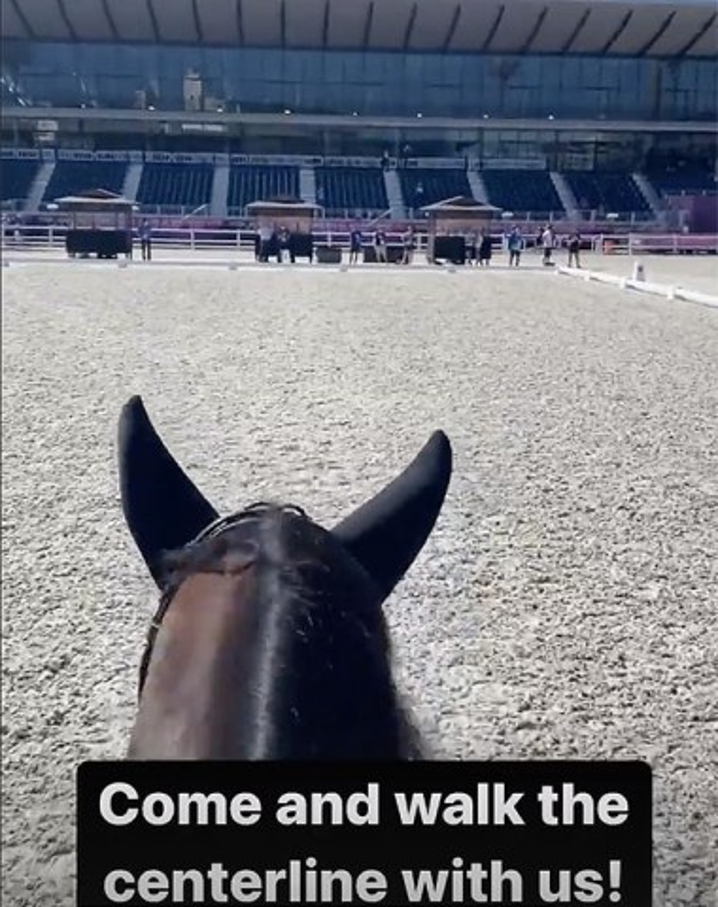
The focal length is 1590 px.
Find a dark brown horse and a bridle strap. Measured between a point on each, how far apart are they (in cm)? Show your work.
Dark brown horse: pixel (271, 613), depth: about 143.8 cm
Bridle strap: pixel (193, 543), depth: about 155.6 cm
Difference in the image plane: about 10.0 cm
Depth difference = 155.6 - 143.8 = 11.8 cm
Total distance = sqrt(difference in the image plane^2 + depth difference^2) = sqrt(10.0^2 + 11.8^2) = 15.5 cm
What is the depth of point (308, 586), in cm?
147.3
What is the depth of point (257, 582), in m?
1.46
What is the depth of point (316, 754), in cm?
144.3
